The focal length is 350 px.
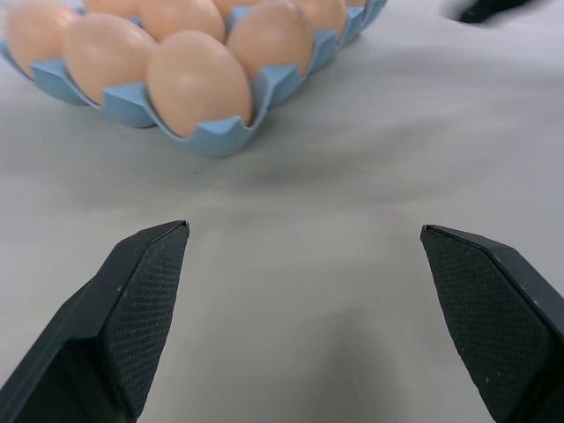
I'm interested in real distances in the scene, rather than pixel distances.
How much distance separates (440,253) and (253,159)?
103mm

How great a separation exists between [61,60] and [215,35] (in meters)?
0.07

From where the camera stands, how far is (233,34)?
6.23 inches

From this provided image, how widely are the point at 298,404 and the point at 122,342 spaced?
0.190 ft

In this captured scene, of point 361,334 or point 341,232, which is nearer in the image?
point 361,334

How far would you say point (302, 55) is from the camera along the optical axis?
0.16 metres

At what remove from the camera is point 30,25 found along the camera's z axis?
0.16 metres

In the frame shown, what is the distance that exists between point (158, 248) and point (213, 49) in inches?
3.77

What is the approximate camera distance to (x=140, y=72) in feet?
0.49

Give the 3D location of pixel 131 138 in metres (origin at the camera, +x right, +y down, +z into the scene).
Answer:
(-0.077, -0.038, 0.177)

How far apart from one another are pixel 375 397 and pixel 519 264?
0.06 m

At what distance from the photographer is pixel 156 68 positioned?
138 mm

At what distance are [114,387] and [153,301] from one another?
0.062 ft

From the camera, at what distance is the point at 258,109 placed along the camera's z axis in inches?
6.18

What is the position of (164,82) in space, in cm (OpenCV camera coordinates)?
(-4.7, -5.2, 13.8)

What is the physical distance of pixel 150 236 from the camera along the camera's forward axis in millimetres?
80

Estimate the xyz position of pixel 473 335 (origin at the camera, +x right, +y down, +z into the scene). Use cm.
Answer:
(4.2, 2.7, 7.5)

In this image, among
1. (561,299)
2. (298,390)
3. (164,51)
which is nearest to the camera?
(561,299)

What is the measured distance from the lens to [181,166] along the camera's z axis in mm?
166

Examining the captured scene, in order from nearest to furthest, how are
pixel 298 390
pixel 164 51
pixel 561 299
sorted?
pixel 561 299 < pixel 298 390 < pixel 164 51

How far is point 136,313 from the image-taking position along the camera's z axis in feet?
0.22

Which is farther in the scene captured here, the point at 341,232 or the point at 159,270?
the point at 341,232

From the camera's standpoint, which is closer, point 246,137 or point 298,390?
point 298,390
